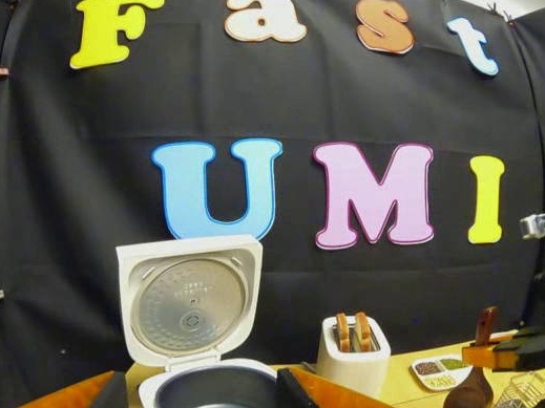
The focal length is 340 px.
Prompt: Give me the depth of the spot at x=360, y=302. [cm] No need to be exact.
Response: about 88cm

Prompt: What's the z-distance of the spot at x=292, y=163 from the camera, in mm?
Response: about 858mm

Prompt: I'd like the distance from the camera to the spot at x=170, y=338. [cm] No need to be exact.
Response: about 52cm

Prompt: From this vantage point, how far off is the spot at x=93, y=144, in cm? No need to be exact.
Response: about 78cm

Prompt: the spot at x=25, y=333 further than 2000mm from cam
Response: no

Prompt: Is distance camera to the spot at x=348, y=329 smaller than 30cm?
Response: no

